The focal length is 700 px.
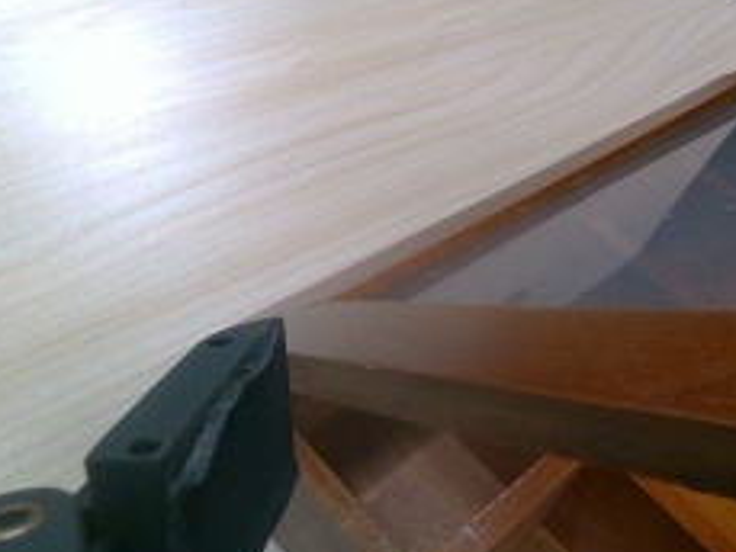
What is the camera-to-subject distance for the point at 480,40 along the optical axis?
0.396 m

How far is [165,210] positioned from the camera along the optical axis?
273 millimetres

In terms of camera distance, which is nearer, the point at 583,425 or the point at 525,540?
the point at 583,425

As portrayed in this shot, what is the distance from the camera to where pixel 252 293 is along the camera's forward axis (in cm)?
25.1

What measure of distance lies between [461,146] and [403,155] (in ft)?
0.101

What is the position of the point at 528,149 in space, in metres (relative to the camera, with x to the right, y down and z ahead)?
(0.078, -0.061, 0.334)

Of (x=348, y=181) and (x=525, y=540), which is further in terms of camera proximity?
(x=348, y=181)

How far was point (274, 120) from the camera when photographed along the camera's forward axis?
0.320 meters

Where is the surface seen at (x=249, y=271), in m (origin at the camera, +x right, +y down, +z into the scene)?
(-0.042, -0.001, 0.258)

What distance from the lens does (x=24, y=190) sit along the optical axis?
0.887 feet

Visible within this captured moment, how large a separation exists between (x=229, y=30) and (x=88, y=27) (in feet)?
0.208

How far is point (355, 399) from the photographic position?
11.4 centimetres

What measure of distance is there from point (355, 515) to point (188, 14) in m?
0.298

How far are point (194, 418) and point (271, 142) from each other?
247 millimetres

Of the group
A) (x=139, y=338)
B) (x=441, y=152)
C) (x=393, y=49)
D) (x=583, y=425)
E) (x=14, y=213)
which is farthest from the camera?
(x=393, y=49)

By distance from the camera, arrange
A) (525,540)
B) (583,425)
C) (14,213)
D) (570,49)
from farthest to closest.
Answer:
(570,49)
(14,213)
(525,540)
(583,425)

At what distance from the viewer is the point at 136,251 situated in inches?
10.14

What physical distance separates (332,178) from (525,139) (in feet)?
0.339

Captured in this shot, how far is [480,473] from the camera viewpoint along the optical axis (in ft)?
0.687

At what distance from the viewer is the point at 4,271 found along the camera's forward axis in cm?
24.5

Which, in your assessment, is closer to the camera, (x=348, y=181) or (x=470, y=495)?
(x=470, y=495)

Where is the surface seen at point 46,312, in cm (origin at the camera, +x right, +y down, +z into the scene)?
(-10.2, 1.2, 23.6)

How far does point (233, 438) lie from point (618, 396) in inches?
1.62
